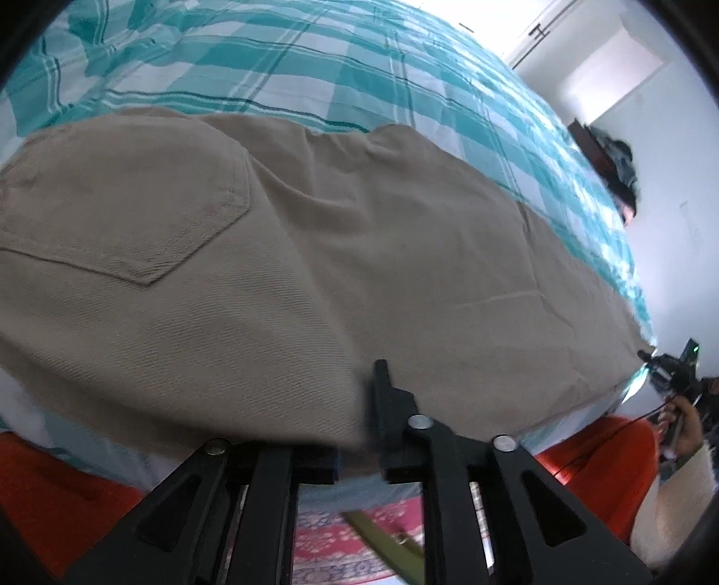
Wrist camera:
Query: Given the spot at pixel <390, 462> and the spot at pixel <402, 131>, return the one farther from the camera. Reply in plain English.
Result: The spot at pixel <402, 131> is further away.
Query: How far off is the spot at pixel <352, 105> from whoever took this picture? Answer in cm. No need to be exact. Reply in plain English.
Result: I'd estimate 25 cm.
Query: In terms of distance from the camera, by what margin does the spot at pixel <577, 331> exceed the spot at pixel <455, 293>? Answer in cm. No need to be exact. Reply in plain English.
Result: The spot at pixel <577, 331> is farther by 5 cm.
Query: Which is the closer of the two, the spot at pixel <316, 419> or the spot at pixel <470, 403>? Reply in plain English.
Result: Looks like the spot at pixel <316, 419>.
